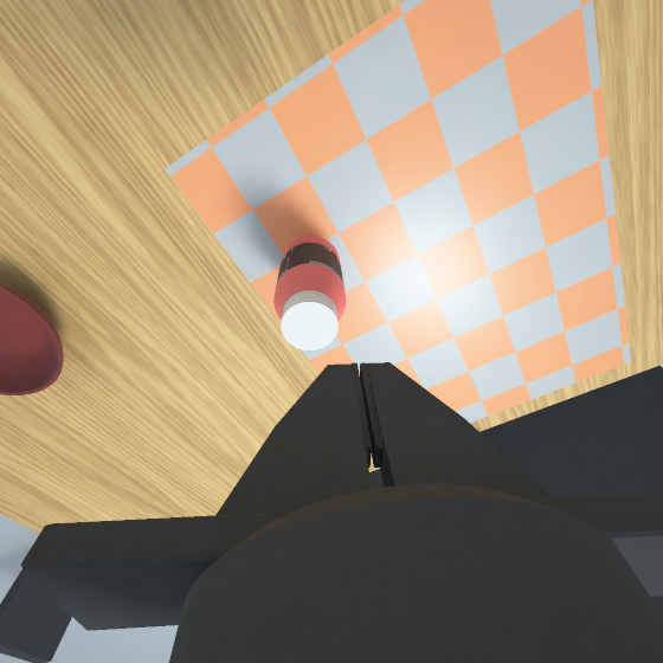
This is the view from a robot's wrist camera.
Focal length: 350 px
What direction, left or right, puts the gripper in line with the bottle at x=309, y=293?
Left, as far as I can tell.

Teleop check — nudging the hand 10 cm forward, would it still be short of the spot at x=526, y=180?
Yes

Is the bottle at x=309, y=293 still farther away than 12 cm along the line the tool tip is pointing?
No

